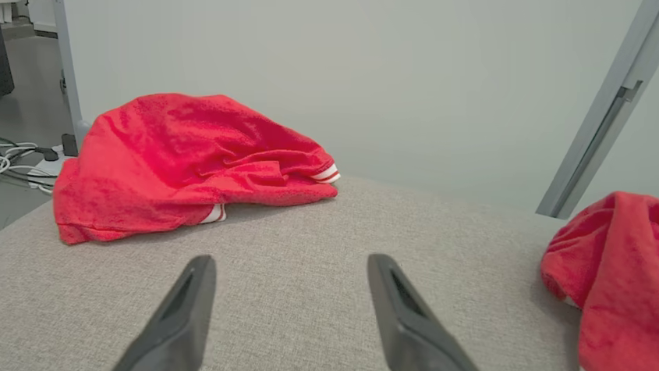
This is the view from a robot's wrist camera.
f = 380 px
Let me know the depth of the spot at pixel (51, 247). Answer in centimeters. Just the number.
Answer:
27.5
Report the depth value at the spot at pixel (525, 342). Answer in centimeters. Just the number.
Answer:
24.8
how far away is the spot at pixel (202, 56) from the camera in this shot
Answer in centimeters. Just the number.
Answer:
75.0
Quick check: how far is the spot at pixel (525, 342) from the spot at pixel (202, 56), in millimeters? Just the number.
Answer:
713
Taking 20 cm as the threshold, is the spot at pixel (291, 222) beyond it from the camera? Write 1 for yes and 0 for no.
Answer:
1
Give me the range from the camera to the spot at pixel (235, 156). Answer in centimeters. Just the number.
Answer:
37.2
